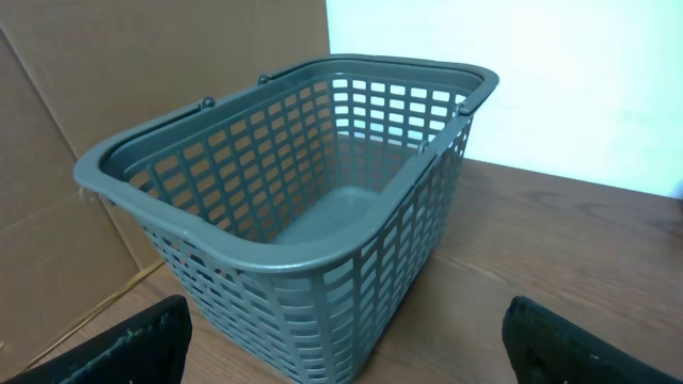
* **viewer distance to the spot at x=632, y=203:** 63.6 cm
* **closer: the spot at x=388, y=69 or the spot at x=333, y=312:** The spot at x=333, y=312
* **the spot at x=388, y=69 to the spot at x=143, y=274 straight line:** 51.7 cm
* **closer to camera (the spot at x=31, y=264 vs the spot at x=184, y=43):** The spot at x=31, y=264
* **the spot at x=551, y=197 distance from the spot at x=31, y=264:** 83.3 cm
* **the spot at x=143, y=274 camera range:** 56.7 cm
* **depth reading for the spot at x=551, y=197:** 67.1 cm
